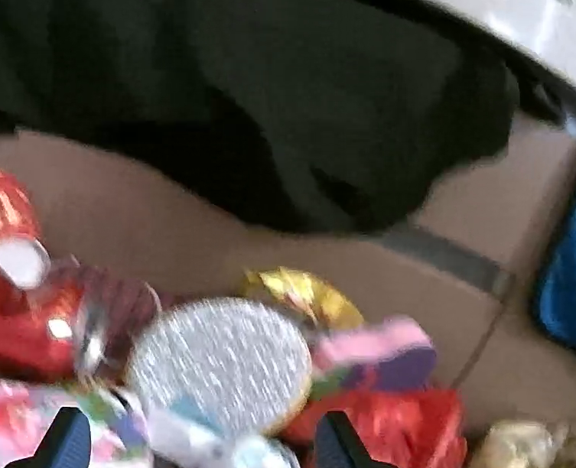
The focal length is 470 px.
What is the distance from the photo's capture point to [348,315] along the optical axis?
13.03 inches

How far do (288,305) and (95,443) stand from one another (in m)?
0.18

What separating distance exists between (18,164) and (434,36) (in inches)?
13.32

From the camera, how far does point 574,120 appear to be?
327 millimetres

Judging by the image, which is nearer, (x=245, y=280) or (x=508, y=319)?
(x=245, y=280)

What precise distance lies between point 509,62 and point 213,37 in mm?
205

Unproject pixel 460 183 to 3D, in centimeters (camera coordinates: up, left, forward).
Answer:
(4.1, -13.5, 34.7)

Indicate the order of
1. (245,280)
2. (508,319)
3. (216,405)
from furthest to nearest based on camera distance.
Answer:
(508,319) > (245,280) > (216,405)

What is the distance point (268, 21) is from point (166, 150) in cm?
11.5

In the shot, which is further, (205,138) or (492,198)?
(492,198)

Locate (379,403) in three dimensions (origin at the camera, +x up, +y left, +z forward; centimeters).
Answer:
(-8.7, -5.0, 23.3)

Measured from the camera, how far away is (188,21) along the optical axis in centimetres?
27.9

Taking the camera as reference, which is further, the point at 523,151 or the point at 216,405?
the point at 523,151

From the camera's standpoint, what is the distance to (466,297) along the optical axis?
378 millimetres

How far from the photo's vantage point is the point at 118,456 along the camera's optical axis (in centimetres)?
17.8

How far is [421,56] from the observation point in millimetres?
295

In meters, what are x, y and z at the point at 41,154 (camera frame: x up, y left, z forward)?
(0.070, 0.197, 0.342)

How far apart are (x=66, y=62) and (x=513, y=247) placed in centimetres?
37.6

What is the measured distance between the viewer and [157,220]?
360mm

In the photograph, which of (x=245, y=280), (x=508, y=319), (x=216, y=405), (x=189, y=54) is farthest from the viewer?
(x=508, y=319)

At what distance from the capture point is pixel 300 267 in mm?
372

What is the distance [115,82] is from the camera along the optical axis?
0.29 metres

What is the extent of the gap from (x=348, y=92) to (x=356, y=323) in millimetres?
156
